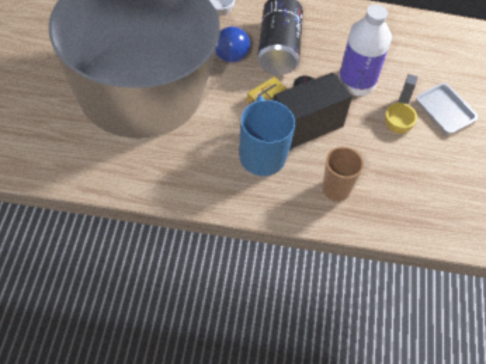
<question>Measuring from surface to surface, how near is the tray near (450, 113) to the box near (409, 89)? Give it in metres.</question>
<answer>0.011</answer>
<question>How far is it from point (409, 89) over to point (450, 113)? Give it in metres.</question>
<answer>0.089</answer>
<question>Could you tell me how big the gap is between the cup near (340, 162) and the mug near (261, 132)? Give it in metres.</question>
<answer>0.055</answer>
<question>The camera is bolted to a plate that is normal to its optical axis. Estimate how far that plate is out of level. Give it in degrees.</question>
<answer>34</answer>
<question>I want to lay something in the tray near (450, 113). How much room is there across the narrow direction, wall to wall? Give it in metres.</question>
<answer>0.060</answer>
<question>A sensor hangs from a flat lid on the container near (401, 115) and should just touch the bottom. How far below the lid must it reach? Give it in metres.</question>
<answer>0.016</answer>
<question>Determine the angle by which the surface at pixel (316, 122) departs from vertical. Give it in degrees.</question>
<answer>0</answer>
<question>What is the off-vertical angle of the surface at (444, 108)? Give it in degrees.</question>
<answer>89</answer>
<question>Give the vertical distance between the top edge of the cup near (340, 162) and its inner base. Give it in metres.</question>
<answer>0.063</answer>
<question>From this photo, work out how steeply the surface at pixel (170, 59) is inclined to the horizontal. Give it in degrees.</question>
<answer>1</answer>
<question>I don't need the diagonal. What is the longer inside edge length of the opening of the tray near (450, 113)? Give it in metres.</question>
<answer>0.079</answer>
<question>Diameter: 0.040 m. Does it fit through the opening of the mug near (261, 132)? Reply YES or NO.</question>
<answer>YES</answer>
